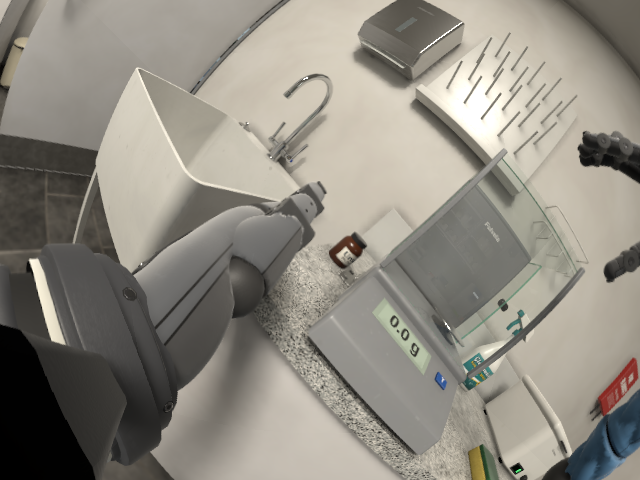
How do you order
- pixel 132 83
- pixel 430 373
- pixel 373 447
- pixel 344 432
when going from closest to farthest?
pixel 373 447
pixel 344 432
pixel 430 373
pixel 132 83

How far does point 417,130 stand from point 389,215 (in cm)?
33.2

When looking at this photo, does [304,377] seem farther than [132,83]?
No

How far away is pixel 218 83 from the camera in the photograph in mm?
1081

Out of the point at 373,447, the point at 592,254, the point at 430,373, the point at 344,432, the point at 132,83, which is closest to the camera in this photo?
the point at 373,447

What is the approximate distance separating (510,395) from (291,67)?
1.534 metres

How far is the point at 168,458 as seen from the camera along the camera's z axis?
15.24 inches

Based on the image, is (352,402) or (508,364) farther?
(508,364)

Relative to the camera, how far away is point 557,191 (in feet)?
1.932

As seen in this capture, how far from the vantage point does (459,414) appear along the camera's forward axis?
0.376 meters

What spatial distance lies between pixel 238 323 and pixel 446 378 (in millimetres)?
266

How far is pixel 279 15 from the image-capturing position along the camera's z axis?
952mm

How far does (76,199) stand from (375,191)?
4.997 ft

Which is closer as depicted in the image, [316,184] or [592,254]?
[316,184]

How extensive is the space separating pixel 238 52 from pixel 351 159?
95.8 centimetres

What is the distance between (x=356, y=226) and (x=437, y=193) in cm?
30.7

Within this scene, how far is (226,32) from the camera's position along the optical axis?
94.7 centimetres

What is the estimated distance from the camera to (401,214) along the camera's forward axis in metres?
0.803

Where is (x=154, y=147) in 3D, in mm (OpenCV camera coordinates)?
(-318, -178, 376)

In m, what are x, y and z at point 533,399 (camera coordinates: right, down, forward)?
(0.612, 0.457, 0.406)

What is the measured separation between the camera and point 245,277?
83mm

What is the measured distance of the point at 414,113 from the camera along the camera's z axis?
2.524 feet

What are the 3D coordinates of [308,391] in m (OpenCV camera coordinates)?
(-0.013, 0.165, 0.233)
